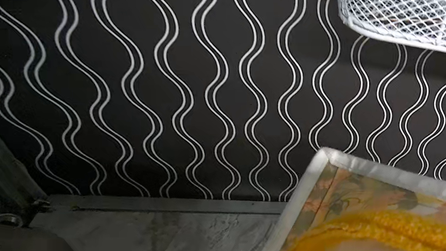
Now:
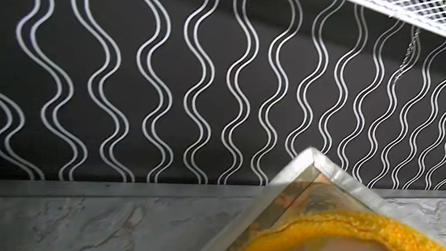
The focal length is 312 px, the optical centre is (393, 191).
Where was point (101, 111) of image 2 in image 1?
[251, 147]
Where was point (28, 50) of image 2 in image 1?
[210, 107]
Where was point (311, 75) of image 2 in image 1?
[413, 107]
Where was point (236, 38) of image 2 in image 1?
[351, 82]
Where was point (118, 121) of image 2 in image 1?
[262, 154]
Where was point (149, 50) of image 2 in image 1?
[286, 98]
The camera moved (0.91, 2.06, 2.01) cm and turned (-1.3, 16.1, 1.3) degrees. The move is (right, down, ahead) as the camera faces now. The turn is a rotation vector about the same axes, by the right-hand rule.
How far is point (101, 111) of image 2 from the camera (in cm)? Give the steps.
Match in image 1: (251, 147)
Lens distortion: small, but non-square pixels can throw off triangulation
Depth ≈ 33.4 cm
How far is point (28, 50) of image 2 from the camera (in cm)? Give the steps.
Match in image 1: (210, 107)
Lens distortion: small, but non-square pixels can throw off triangulation
Depth ≈ 27.9 cm
